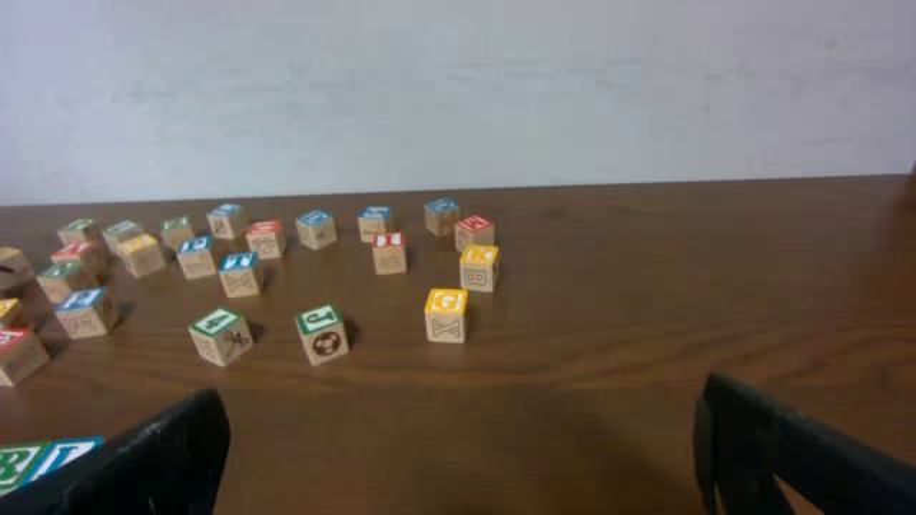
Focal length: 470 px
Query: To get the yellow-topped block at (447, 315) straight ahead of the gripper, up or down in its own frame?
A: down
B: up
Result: A
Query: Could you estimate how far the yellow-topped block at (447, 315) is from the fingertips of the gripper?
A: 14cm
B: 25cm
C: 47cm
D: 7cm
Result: B
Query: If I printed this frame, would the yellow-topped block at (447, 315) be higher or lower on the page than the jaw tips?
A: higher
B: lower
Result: A
